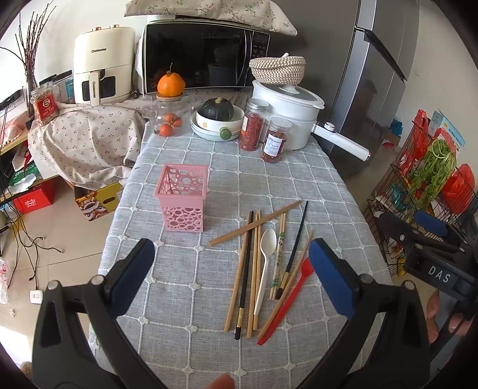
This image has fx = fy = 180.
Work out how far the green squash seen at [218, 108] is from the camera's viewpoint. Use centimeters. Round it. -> 50 cm
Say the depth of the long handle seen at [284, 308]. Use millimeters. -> 235 mm
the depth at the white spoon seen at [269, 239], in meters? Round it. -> 0.33 m
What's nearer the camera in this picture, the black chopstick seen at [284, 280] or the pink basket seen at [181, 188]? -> The black chopstick
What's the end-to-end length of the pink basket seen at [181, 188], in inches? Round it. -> 5 in
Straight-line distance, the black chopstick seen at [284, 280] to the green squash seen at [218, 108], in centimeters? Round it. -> 47 cm
